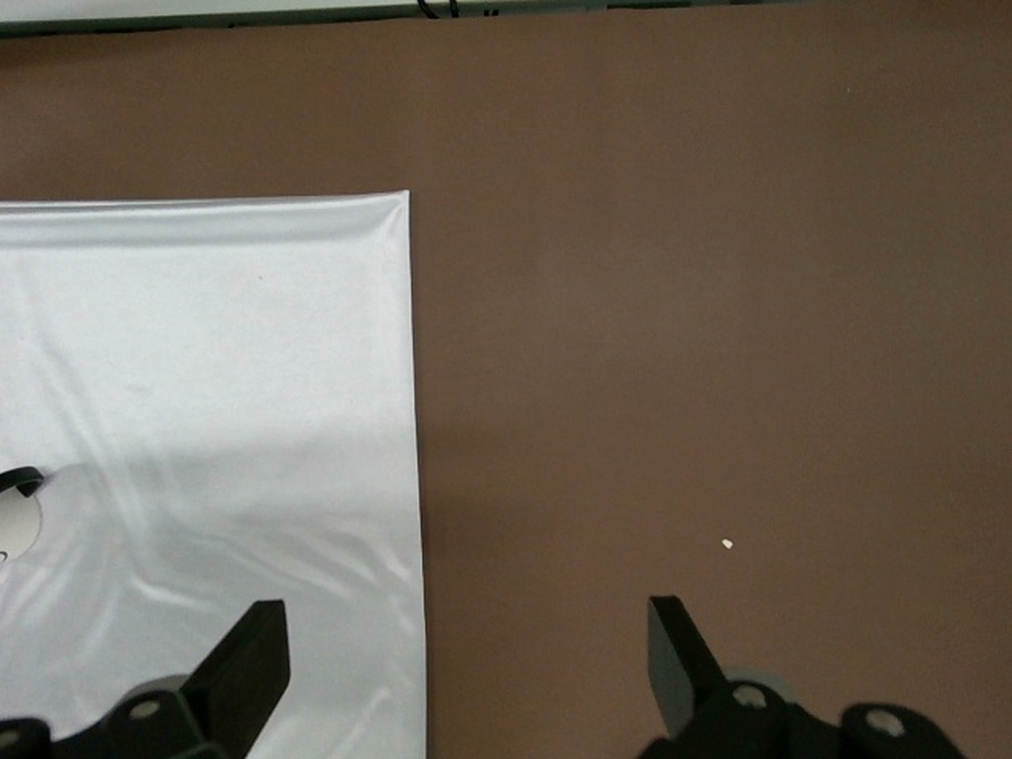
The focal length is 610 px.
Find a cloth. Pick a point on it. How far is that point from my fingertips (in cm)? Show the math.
Where the fingertips would meet: at (469, 604), depth ≈ 16.4 cm
Cloth: at (209, 383), depth ≈ 60.3 cm
Forward = object depth - fingertip depth = 60.3 - 16.4 = 43.9 cm
Right of the fingertips ≈ -28.7 cm
Down from the fingertips ≈ -5.8 cm
Straight-line distance = sqrt(forward^2 + right^2 + down^2) = sqrt(43.9^2 + (-28.7)^2 + (-5.8)^2) = 52.8 cm
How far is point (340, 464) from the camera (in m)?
0.60
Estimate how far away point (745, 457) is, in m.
0.60
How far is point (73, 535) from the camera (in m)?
0.61
